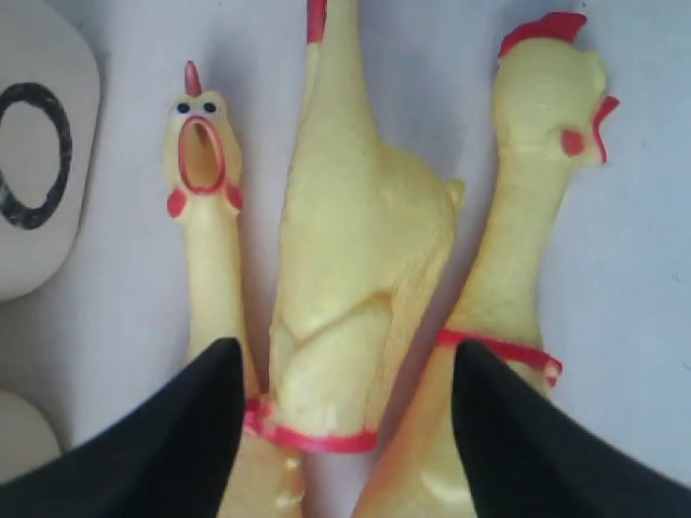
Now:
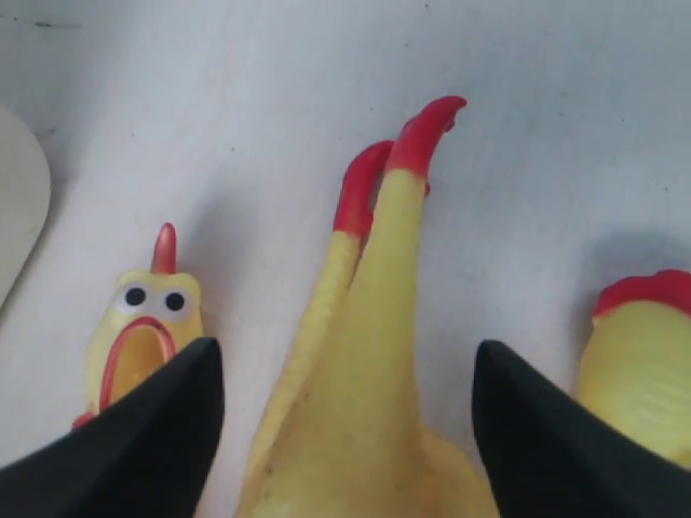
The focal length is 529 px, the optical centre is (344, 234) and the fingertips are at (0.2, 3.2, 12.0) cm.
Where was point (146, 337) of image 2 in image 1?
[198, 129]
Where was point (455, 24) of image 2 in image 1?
out of view
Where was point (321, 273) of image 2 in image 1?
[306, 78]
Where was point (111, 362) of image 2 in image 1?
[181, 150]
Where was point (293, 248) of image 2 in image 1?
[283, 67]
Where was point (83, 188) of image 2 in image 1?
[119, 62]
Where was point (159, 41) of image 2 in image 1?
out of view
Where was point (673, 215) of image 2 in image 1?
out of view
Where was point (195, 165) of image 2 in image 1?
[196, 21]
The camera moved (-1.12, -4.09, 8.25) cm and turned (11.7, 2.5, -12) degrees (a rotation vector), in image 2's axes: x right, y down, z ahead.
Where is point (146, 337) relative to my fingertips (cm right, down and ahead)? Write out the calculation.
In image 1: (198, 129)
Lens distortion: small
Without the rotation = (198, 129) rotated by (-11.7, -2.5, 12) degrees = (191, 207)
Disparity in y = 207 - 337 = -130 px
Pixels from centre = 207 - 234 = -27 px
Depth = (focal length · move down - pixels from centre · move ahead) / disparity = (529 · (-4.09) - (-27) · 8.25) / (-130) = (-2163.61 - (-222.75)) / (-130) = -1940.86 / (-130) = 14.9 cm
Right of the camera = (x - centre x) · depth / focal length = (146 - 344) · 14.9 / 529 = -5.6 cm
Down from the camera = (y - centre y) · depth / focal length = (337 - 234) · 14.9 / 529 = 2.9 cm
From the fingertips = (right, down, depth) - fingertips = (-5.6, 2.9, 14.9) - (0.2, 3.2, 12.0) = (-5.8, -0.3, 2.9) cm
Between the fingers? no
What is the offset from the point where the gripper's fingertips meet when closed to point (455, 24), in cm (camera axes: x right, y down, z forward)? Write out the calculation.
In image 1: out of view, so can't triangulate
Depth ≈ 23.8 cm
Right of the camera = (x - centre x) · depth / focal length = (455 - 344) · 23.8 / 529 = 5.0 cm
Down from the camera = (y - centre y) · depth / focal length = (24 - 234) · 23.8 / 529 = -9.4 cm
From the fingertips = (right, down, depth) - fingertips = (5.0, -9.4, 23.8) - (0.2, 3.2, 12.0) = (4.8, -12.6, 11.8) cm
Between the fingers? no
